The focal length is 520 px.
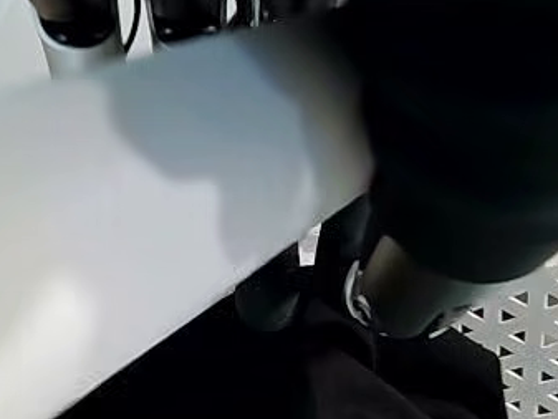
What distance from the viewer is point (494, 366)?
0.691ft

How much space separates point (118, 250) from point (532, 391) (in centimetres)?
23.0

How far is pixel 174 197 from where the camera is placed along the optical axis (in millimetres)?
67

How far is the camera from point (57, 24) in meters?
0.096

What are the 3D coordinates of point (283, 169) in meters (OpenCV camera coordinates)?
(0.000, -0.006, 0.078)

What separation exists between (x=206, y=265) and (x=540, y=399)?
215 mm

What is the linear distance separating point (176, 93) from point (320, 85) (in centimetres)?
2.3

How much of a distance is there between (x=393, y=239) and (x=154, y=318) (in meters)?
0.044

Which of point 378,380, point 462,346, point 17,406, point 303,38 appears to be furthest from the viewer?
point 462,346

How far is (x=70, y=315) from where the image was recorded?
0.188 feet

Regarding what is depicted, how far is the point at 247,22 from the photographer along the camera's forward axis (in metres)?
0.089

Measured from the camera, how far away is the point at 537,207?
2.88 inches

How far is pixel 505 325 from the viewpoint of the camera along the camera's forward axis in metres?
0.229

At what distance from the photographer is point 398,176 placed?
0.081 m

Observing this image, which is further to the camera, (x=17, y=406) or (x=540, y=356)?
(x=540, y=356)

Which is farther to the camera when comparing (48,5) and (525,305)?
(525,305)

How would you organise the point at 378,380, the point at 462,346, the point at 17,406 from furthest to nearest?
the point at 462,346 → the point at 378,380 → the point at 17,406

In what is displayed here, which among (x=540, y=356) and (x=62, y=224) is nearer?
(x=62, y=224)

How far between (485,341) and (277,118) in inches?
8.61

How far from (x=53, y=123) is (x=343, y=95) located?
0.044 m

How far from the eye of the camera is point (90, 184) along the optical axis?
0.060 meters

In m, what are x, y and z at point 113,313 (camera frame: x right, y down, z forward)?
(-0.021, 0.013, 0.061)

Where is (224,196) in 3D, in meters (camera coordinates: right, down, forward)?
(-0.008, -0.002, 0.072)
